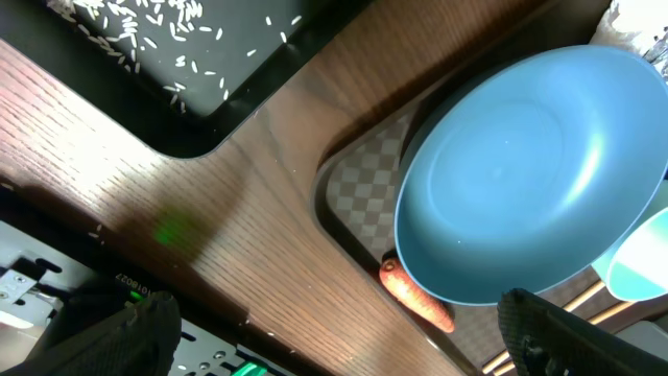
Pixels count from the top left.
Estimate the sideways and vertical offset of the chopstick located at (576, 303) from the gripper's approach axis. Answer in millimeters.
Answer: You'd move 275 millimeters right and 214 millimeters down.
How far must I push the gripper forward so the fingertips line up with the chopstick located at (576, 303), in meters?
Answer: Around 0.217 meters to go.
